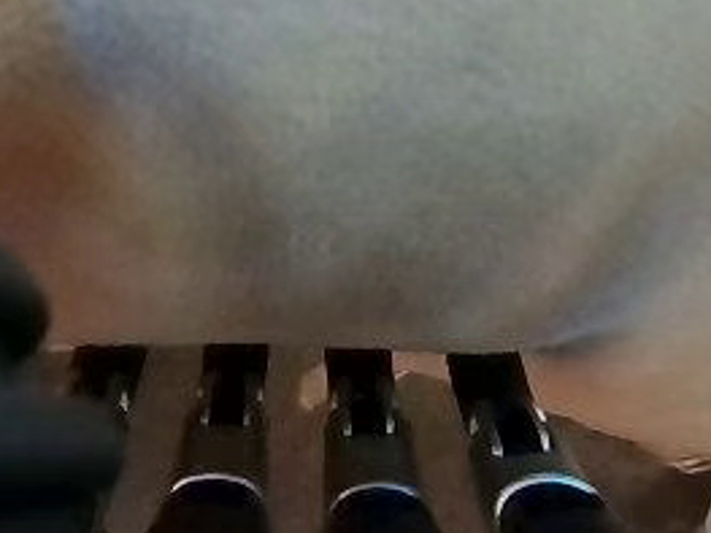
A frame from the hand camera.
distant one of the surface at (x=71, y=106), the surface at (x=698, y=196) = surface at (x=698, y=196)
the surface at (x=701, y=4) z distance from camera (inches) = 3.8
depth at the surface at (x=633, y=288) (inches) = 5.0
distance from the surface at (x=698, y=196) to the surface at (x=341, y=231) (inches) = 1.9
